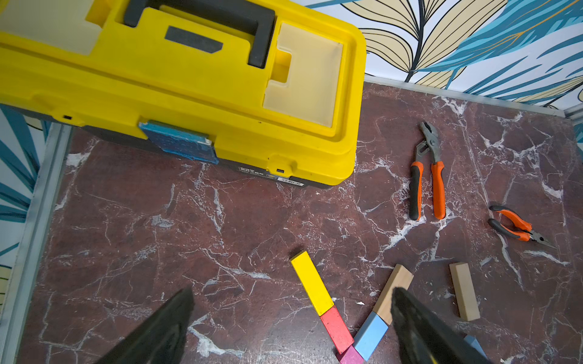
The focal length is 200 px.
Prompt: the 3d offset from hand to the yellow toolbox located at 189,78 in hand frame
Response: 8.9cm left / 8.3cm up / 13.5cm forward

